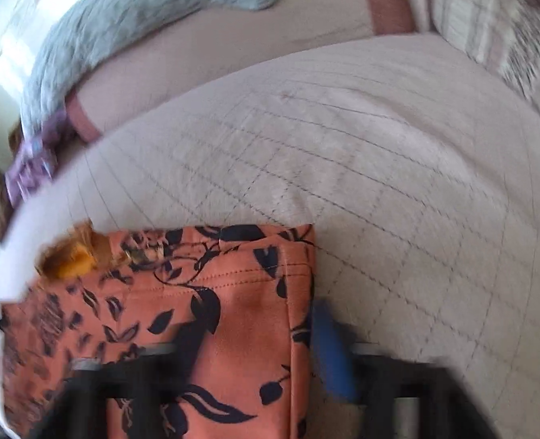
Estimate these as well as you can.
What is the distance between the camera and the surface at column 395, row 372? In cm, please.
approx. 5.9 cm
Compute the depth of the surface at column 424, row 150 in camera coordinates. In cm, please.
approx. 16.7 cm
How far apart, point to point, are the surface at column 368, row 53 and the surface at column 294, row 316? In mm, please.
approx. 360 mm
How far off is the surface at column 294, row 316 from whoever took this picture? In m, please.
approx. 0.109 m
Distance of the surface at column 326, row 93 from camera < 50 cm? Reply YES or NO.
YES
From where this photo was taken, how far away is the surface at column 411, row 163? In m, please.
approx. 0.166 m
